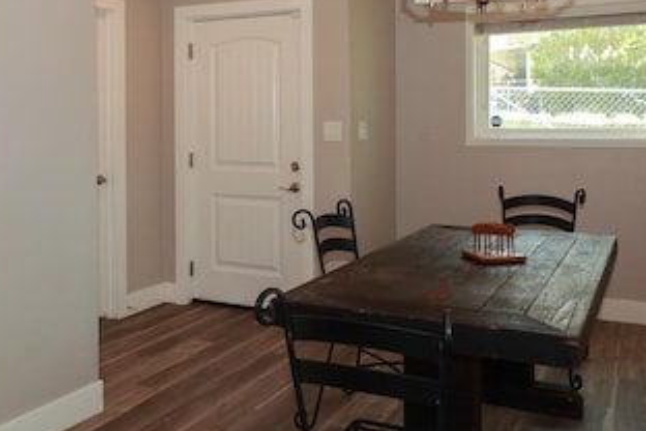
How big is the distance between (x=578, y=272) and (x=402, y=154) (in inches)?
107

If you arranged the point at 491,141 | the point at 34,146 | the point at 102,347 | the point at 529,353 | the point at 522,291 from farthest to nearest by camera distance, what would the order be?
the point at 491,141 > the point at 102,347 > the point at 34,146 > the point at 522,291 > the point at 529,353

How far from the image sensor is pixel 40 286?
2942 millimetres

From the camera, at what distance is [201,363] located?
396 cm

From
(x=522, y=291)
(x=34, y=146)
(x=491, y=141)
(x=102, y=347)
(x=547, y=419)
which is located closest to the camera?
(x=522, y=291)

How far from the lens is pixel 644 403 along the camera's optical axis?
356 cm

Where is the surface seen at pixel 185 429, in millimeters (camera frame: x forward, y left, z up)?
(3155, 591, -898)

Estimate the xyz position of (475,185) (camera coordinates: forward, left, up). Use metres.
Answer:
(5.10, -1.04, 0.22)

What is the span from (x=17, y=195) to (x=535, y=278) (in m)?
1.96

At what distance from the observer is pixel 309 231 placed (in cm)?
478

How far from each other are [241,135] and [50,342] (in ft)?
7.44

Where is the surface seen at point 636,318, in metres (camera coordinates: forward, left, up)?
(4.85, -1.98, -0.63)

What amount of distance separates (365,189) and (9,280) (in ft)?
8.45

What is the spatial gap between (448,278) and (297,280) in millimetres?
2357

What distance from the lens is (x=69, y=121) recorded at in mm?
3007

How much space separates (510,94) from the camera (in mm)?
5039

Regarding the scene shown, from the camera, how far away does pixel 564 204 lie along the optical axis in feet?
13.5

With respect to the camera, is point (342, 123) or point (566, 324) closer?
point (566, 324)

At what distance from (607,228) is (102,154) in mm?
3294

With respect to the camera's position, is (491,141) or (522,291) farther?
(491,141)

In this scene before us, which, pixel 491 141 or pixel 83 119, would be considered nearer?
pixel 83 119

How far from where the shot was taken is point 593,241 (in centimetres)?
335

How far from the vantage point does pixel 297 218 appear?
15.6ft
